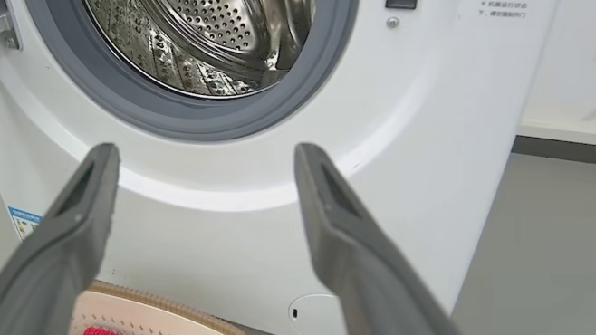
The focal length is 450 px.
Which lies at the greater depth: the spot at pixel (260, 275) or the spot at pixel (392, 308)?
the spot at pixel (260, 275)

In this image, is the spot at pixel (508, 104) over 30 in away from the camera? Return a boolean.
false

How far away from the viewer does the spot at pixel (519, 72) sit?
about 14.2 in

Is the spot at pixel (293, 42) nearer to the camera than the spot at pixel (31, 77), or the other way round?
the spot at pixel (31, 77)

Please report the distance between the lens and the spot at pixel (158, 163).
about 20.1 in

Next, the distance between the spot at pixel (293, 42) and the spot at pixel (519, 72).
about 19.5 in

